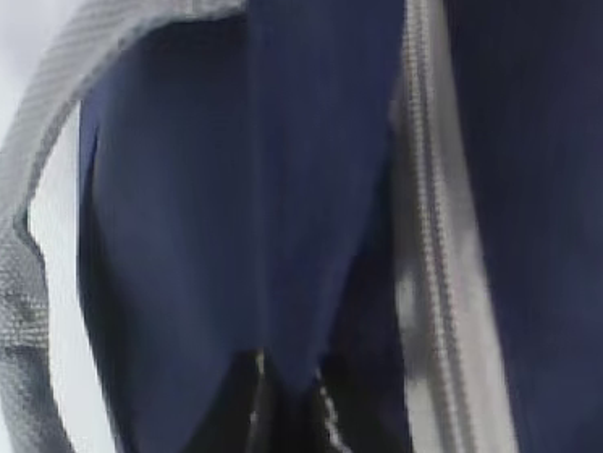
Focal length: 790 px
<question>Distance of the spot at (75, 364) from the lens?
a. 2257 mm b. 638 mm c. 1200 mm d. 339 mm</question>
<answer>d.</answer>
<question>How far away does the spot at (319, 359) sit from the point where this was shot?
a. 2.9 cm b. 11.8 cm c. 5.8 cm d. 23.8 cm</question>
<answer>b.</answer>
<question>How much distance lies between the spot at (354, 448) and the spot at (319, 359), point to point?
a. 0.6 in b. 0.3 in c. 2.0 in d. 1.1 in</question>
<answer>d.</answer>
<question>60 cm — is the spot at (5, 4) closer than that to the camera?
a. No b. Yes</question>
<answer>b.</answer>
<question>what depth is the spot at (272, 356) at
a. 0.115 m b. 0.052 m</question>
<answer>a.</answer>
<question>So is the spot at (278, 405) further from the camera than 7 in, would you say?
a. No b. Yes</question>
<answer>a.</answer>
